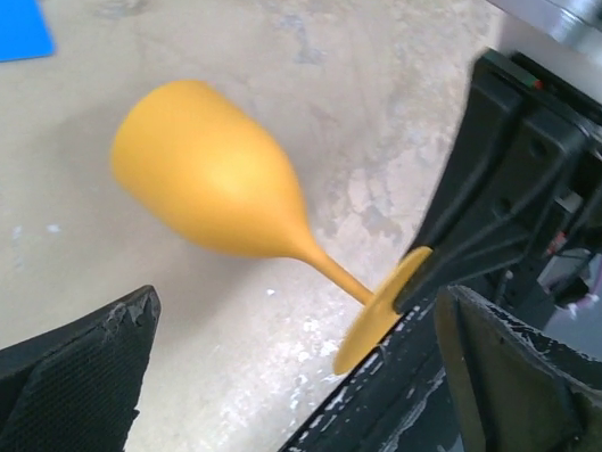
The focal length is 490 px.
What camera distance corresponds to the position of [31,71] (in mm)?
365

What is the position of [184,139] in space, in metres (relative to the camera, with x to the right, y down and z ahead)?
(-0.059, -0.044, 0.252)

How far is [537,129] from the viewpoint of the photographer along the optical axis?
18.7 centimetres

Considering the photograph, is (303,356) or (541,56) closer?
(541,56)

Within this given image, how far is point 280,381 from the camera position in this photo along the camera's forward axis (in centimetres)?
39.2

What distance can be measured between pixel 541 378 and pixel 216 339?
0.32 m

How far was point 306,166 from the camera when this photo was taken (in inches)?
17.38

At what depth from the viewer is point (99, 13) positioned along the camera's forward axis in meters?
0.39

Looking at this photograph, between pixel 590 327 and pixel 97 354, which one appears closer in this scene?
pixel 97 354

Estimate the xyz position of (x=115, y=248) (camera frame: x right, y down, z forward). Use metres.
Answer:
(-0.134, 0.016, 0.363)

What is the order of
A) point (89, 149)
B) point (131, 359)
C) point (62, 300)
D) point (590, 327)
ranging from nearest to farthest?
1. point (131, 359)
2. point (62, 300)
3. point (89, 149)
4. point (590, 327)

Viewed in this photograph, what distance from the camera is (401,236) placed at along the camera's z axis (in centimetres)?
46.7

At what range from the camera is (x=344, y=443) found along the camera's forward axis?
397 mm

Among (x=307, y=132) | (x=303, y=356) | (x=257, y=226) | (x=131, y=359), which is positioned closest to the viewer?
(x=131, y=359)

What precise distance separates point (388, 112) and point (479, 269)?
0.28 metres

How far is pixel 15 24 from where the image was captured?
0.36 m

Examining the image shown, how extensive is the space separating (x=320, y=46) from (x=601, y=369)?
441mm

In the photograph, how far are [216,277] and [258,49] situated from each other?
0.693 feet

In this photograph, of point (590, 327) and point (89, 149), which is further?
point (590, 327)

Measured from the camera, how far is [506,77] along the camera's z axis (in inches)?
7.87

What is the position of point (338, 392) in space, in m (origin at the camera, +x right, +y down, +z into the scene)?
(0.032, 0.138, 0.408)

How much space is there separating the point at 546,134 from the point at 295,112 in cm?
29.0

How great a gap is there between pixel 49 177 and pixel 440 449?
0.39m
